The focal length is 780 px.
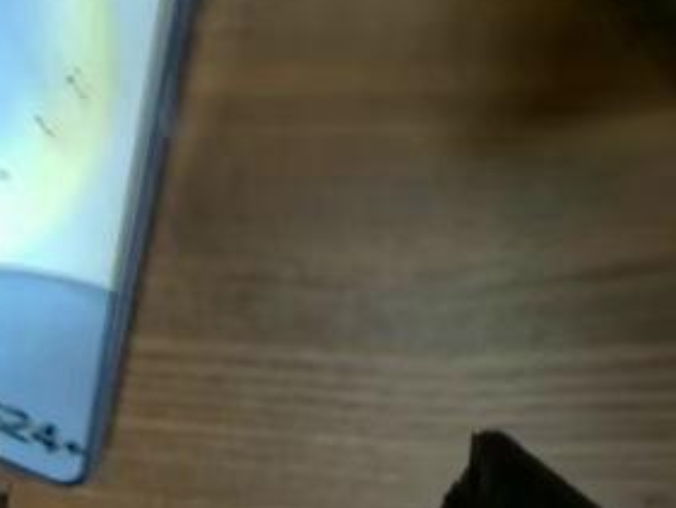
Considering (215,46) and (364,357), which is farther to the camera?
(364,357)

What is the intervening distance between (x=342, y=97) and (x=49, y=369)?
8.2 centimetres

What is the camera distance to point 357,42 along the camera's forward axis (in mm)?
112

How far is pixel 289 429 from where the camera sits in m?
0.154

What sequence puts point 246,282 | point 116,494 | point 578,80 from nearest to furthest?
1. point 578,80
2. point 246,282
3. point 116,494

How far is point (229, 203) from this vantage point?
13.0 centimetres

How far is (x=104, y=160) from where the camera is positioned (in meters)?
0.123

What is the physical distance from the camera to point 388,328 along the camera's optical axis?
0.452 ft

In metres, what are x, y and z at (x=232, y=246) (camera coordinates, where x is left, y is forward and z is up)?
(0.019, 0.135, 0.001)

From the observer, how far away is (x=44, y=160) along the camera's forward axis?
0.405ft

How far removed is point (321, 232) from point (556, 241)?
3.7cm

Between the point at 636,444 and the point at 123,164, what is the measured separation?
0.098m

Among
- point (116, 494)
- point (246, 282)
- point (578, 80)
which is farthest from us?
point (116, 494)

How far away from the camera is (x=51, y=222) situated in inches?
5.14

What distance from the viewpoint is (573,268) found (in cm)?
12.6

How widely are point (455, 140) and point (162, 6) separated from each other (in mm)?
48

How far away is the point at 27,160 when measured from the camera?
12.4cm

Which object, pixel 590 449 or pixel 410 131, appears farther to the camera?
pixel 590 449

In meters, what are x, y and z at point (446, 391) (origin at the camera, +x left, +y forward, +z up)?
(-0.018, 0.143, -0.024)

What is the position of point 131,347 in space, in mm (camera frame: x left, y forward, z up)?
(40, 151, -18)

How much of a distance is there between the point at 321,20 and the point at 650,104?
4.7 cm

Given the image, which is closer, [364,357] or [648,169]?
[648,169]

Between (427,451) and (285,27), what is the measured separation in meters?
0.083
